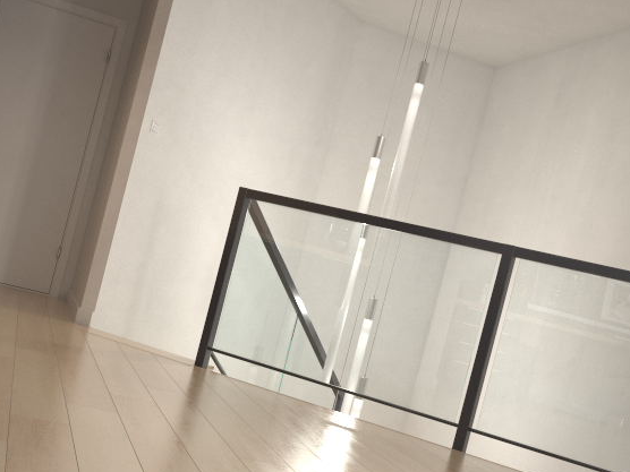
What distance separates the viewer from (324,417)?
15.3 feet

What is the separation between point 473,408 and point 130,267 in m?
2.55

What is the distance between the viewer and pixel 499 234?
758cm

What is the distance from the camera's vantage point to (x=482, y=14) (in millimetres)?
7099

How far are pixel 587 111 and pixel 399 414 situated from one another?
301cm

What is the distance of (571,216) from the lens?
6.63 meters

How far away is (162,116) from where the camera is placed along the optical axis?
6.26 m

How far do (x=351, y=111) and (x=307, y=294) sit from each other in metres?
3.23

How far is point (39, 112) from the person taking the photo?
7.48m

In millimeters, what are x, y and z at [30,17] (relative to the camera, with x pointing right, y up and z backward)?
(-2064, 1579, -7447)

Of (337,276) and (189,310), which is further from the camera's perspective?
(189,310)

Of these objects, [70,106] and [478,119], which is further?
[478,119]

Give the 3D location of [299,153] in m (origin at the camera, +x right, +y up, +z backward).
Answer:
(-0.12, 0.63, -7.72)

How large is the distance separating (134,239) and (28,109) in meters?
1.82

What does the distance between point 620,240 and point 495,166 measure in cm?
206

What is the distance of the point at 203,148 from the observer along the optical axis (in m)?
6.67

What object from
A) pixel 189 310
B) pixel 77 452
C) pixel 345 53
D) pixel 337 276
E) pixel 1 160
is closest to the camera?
pixel 77 452

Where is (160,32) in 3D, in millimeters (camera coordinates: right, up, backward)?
(-928, 1221, -6148)

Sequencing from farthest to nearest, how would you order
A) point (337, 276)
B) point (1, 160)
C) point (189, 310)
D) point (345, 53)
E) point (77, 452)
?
point (345, 53), point (1, 160), point (189, 310), point (337, 276), point (77, 452)

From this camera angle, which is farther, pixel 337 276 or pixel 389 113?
pixel 389 113

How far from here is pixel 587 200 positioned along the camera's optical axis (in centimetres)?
649

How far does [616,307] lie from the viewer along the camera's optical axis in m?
4.46

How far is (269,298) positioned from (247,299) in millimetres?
132
